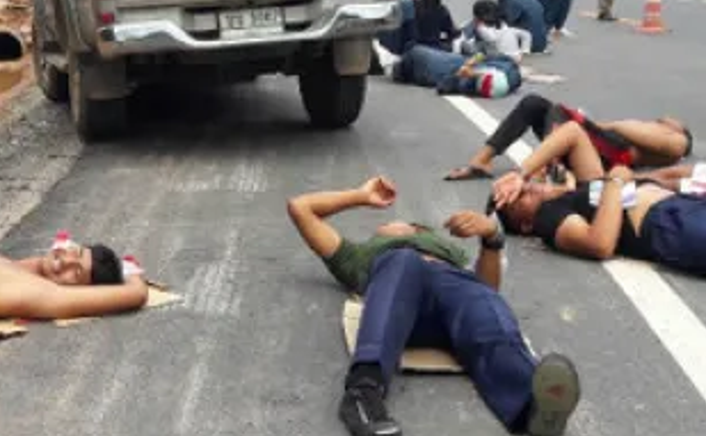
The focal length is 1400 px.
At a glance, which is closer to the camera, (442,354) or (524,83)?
(442,354)

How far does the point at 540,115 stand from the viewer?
27.2 ft

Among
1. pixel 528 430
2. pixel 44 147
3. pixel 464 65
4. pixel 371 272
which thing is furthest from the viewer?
pixel 464 65

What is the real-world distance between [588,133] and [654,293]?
6.68ft

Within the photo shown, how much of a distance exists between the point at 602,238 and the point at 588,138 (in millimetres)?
1292

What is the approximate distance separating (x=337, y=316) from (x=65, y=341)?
3.54 ft

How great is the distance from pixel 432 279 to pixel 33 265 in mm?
1740

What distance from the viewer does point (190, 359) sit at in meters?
5.03

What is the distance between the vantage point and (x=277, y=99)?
1270 cm

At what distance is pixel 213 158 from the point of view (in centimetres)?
934

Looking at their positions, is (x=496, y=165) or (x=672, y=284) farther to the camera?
(x=496, y=165)

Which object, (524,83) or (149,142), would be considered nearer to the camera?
(149,142)

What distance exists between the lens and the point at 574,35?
18719 millimetres

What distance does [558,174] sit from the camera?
23.9ft

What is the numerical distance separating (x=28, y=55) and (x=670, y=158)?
16601 millimetres

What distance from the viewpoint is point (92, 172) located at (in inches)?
351

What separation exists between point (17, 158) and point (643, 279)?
17.8 feet

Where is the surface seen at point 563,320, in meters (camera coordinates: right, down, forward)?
(0.82, 0.40, 5.54)

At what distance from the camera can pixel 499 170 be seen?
8.70m

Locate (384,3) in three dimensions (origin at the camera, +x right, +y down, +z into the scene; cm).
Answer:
(21, -144, 932)

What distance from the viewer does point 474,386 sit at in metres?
4.73

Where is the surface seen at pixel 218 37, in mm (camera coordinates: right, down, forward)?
(-878, -1176, 9021)

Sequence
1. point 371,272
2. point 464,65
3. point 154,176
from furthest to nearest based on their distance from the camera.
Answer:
point 464,65 → point 154,176 → point 371,272
